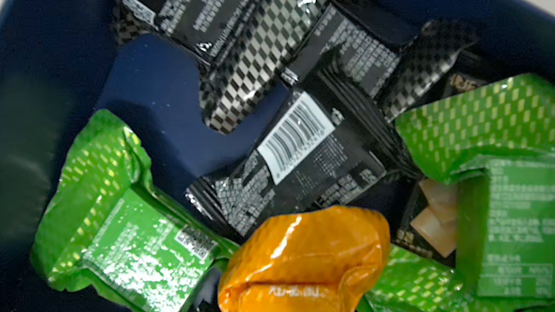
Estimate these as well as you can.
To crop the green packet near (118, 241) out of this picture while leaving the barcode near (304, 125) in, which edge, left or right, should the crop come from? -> left
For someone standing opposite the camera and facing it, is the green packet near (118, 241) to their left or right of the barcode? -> right
